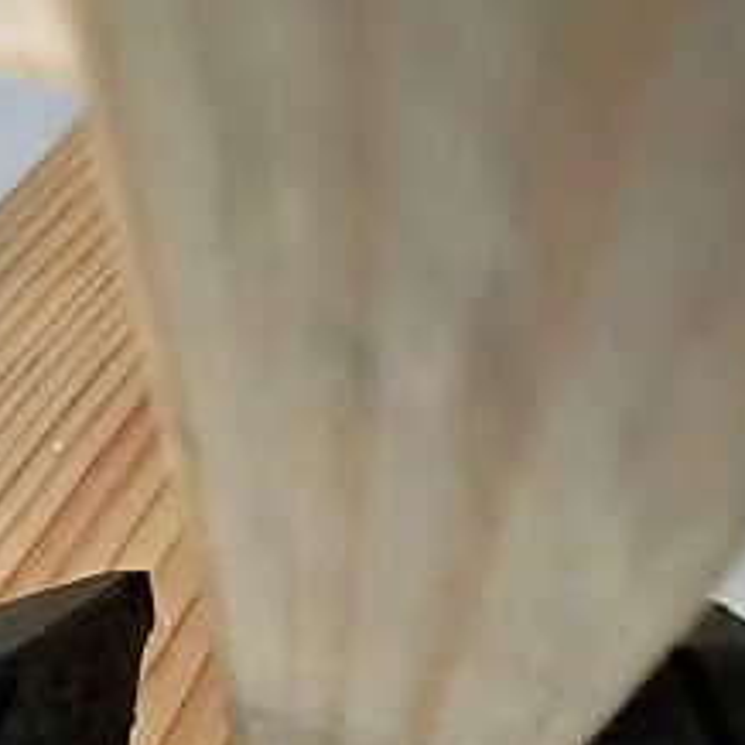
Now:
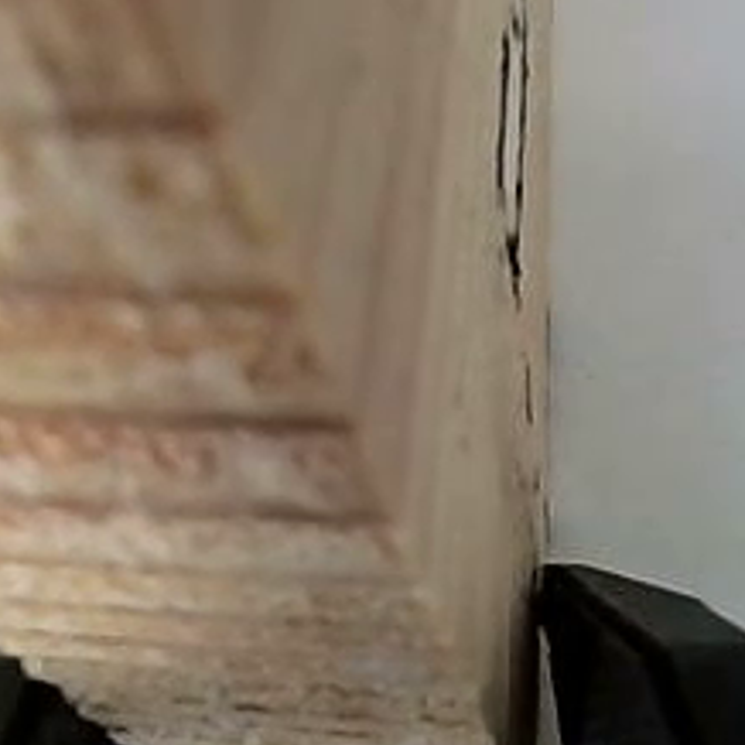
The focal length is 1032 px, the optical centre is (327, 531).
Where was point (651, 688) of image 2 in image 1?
on the gripper
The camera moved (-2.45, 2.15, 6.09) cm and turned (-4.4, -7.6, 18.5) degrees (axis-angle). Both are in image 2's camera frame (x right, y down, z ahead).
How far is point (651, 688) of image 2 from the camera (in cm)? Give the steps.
Match in image 1: it moves with the camera, so can't triangulate
Depth ≈ 6.7 cm
